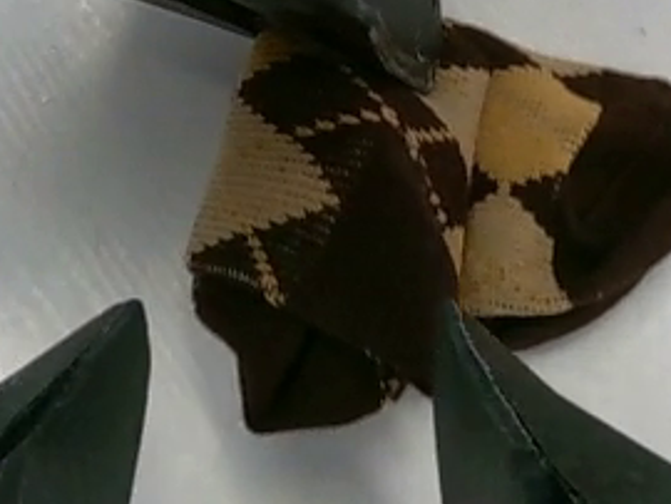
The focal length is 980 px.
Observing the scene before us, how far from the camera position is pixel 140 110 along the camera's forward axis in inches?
9.18

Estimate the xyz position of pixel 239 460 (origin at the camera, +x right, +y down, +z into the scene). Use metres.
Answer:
(-0.022, 0.047, 0.223)

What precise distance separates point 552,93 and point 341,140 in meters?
0.069

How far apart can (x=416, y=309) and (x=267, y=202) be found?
0.033m

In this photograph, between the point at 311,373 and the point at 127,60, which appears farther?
the point at 127,60

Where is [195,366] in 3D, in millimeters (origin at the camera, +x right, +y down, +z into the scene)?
(-32, 26, 225)

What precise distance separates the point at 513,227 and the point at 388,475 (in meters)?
0.064

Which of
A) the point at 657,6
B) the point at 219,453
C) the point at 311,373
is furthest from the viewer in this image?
the point at 657,6

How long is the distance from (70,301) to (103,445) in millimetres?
110

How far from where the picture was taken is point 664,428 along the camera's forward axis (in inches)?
9.23

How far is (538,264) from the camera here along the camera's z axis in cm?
21.4

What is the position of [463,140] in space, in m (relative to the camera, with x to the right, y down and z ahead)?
(0.027, -0.024, 0.210)

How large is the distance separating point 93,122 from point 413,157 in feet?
0.283

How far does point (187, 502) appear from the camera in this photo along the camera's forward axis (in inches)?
8.69

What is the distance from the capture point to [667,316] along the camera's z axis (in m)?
0.239

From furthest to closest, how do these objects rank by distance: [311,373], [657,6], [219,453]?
[657,6] → [219,453] → [311,373]

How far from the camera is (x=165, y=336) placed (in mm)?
226

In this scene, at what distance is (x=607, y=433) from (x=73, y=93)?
0.171 meters

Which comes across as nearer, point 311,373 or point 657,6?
point 311,373

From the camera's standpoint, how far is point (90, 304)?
22.5 centimetres

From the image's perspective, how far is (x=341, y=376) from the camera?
175 mm

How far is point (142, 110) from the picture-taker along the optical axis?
23.3cm
